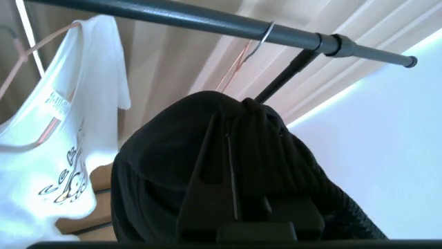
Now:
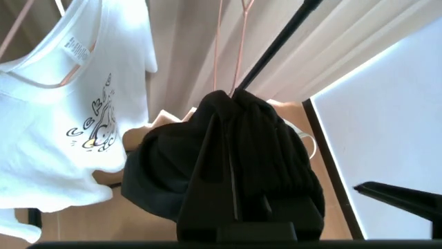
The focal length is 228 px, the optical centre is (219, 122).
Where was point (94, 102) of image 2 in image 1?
[69, 152]
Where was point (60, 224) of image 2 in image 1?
out of view
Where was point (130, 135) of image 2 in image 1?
[97, 173]
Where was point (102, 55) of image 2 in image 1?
[79, 102]
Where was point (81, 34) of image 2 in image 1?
[61, 86]
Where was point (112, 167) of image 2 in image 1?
[81, 212]
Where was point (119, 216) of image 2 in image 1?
out of view
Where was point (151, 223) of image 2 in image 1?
out of view
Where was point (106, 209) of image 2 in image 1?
out of view
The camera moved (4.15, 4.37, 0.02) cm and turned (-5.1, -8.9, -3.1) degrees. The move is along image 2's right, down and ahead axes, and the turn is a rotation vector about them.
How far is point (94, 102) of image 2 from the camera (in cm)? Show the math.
Match in image 1: (69, 152)
Lens distortion: small
Corrected for the turn = (69, 152) rotated by (5.1, 8.9, 3.1) degrees = (115, 123)
Disparity in x = 115 - 94 = 21 px
Pixels from centre = 115 - 219 = -104 px
Depth = (focal length * move right - pixels from centre * move ahead) / disparity = (228 * 4.15 - (-104) * 0.02) / 21 = (946.2 - (-2.08)) / 21 = 948.28 / 21 = 45.2 cm
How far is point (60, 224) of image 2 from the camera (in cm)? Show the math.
Match in image 1: out of view, so can't triangulate
Depth ≈ 105.1 cm
